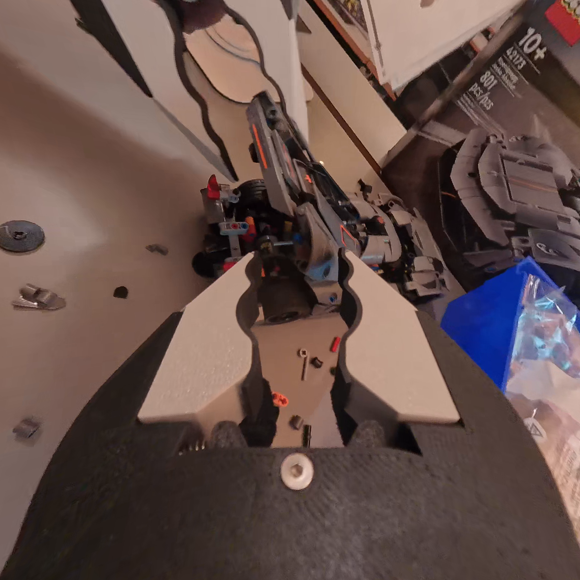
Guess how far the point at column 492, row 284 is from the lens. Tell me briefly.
From the viewpoint of this photo, the point at column 492, row 284 is 305 millimetres away.
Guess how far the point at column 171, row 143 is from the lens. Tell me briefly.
From the viewpoint of this photo, the point at column 171, row 143 is 268 millimetres away.
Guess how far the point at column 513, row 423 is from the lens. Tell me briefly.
From the viewpoint of this photo, the point at column 513, row 423 is 61 millimetres away.
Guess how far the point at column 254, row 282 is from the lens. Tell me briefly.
From the viewpoint of this photo, the point at column 254, row 282 is 122 millimetres away.
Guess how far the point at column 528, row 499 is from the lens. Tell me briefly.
From the viewpoint of this photo, the point at column 528, row 499 is 50 millimetres away.
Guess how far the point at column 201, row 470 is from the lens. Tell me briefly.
From the viewpoint of this photo, the point at column 201, row 470 is 51 millimetres away.
